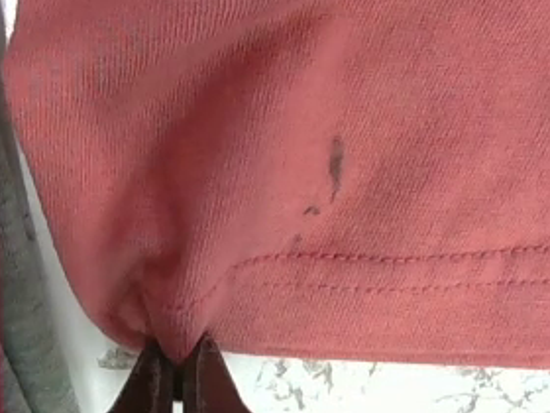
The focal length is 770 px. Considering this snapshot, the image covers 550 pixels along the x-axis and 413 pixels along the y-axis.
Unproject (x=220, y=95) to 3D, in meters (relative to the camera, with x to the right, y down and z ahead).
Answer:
(-0.009, -0.018, 0.127)

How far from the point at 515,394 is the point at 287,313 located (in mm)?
51

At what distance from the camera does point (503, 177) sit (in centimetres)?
14.0

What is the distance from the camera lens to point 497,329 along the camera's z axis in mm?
152

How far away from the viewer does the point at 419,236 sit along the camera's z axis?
0.471 feet

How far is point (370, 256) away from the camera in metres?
0.145

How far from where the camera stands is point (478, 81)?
135 mm

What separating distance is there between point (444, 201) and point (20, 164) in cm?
7.5

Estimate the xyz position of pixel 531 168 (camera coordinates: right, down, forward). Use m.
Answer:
(0.044, -0.006, 0.140)

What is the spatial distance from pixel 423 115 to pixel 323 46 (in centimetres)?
2.2

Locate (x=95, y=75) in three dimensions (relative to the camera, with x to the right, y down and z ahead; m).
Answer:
(-0.028, -0.020, 0.121)

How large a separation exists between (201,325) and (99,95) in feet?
0.151

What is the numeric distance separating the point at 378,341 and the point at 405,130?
0.041 metres

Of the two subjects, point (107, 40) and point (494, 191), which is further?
point (494, 191)

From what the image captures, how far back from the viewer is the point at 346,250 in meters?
0.144

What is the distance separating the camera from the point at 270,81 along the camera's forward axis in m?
0.126

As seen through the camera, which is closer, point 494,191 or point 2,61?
point 2,61

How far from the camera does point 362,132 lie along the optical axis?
0.445 ft

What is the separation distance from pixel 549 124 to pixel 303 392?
0.067 metres

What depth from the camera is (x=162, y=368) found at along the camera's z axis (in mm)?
126
